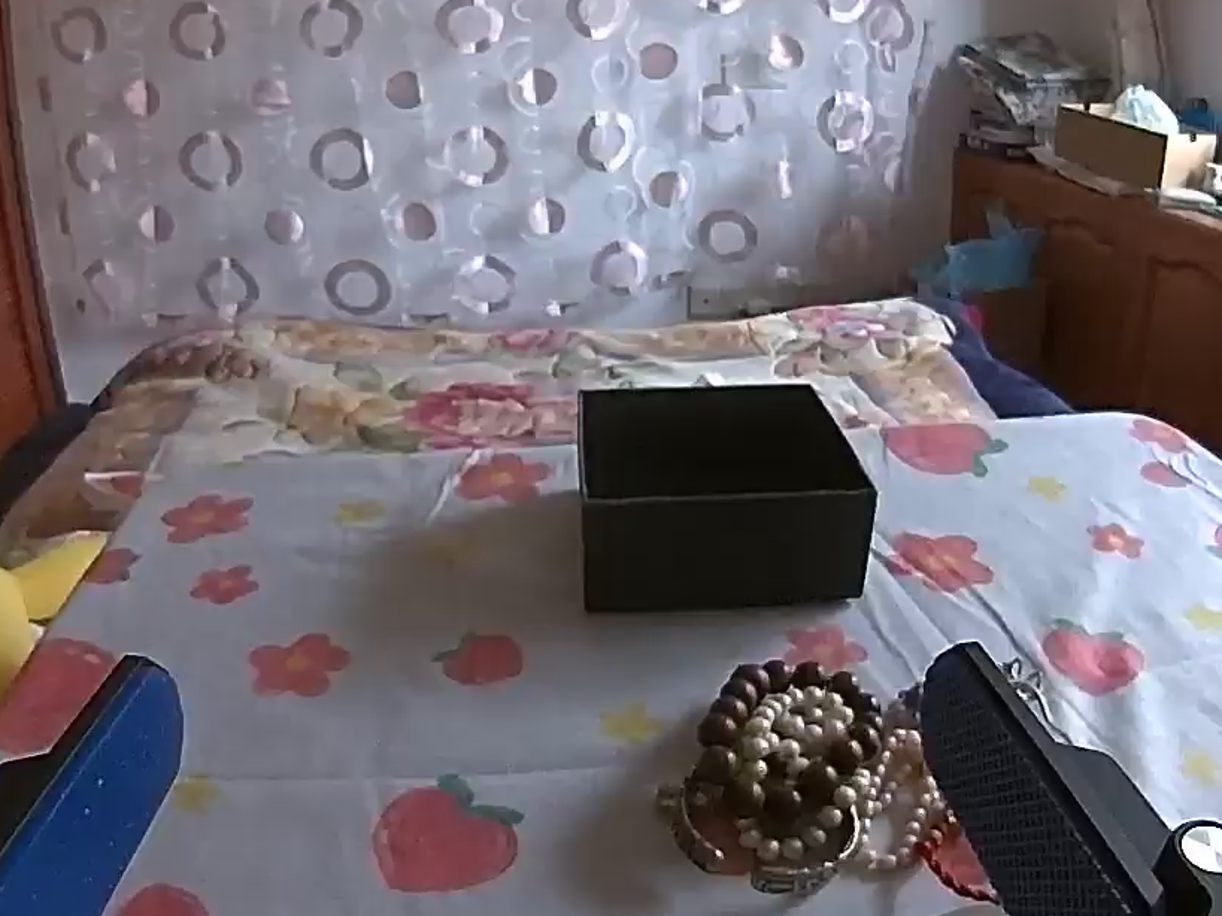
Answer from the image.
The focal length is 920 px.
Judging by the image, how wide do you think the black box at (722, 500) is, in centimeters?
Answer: Just about 12.3 centimeters.
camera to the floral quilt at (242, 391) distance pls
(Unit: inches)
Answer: Estimated at 50.3 inches.
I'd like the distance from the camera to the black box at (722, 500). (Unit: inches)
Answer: 14.6 inches from the camera.
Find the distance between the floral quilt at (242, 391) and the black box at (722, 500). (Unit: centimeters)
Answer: About 104.5 centimeters apart.
